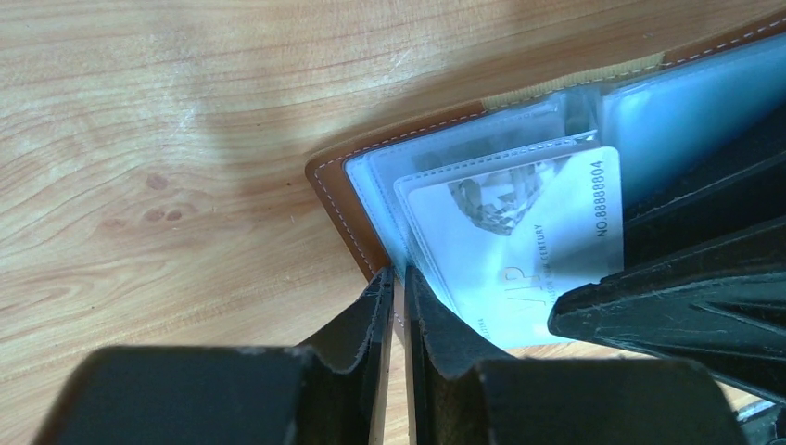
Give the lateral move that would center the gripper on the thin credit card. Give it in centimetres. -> 4 cm to the right.
